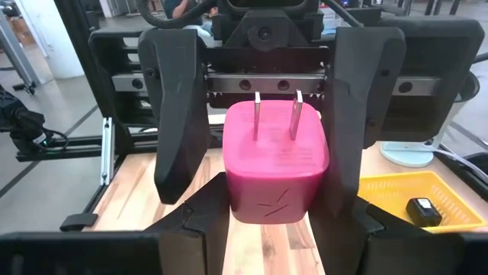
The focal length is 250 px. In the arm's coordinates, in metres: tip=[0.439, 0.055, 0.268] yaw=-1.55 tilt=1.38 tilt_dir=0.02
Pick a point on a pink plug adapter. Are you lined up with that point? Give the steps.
Pink plug adapter: pixel (275, 145)
Going straight down, the gripper lands at: (269, 181)
Gap right in the picture ≈ 0.001 m
Gap up in the picture ≈ -0.017 m (measured parallel to the ground, though from here the point appears above the landing spot)
Picture right, in the arm's axes = (cos(yaw), sin(yaw)) = (cos(-1.55), sin(-1.55)) = (0.021, -1.000)
Picture up, in the arm's axes = (-sin(yaw), cos(yaw)) = (1.000, 0.021)
Move = gap right × picture right + gap up × picture up = 0.001 × (0.021, -1.000) + (-0.017) × (1.000, 0.021) = (-0.017, -0.001) m
Target = tip + move = (0.439, 0.055) + (-0.017, -0.001) = (0.422, 0.054) m
Length of the move = √((-0.017)² + (-0.001)²) = 0.017 m
Lined up (within 0.02 m)? 0.017 < 0.02, so yes
